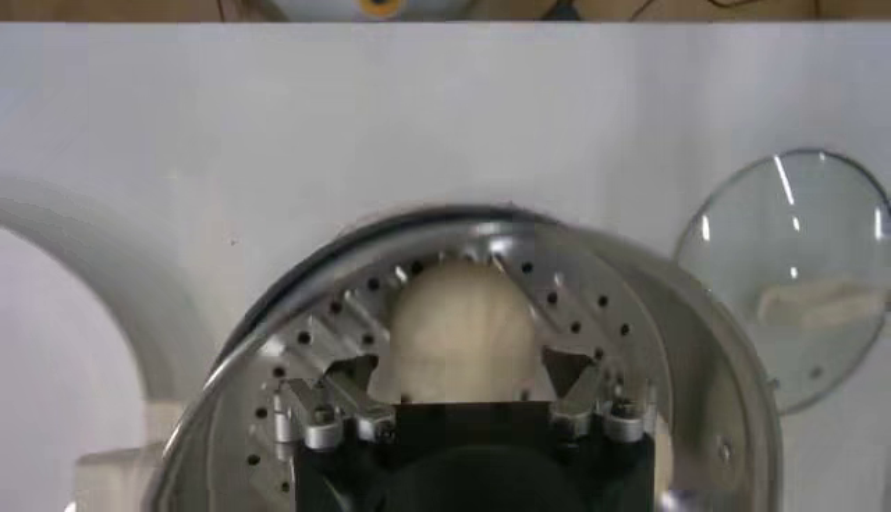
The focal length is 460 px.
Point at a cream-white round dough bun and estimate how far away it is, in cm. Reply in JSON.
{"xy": [464, 323], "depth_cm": 22.6}
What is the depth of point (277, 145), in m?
0.357
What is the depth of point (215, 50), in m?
0.336
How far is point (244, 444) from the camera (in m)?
0.243
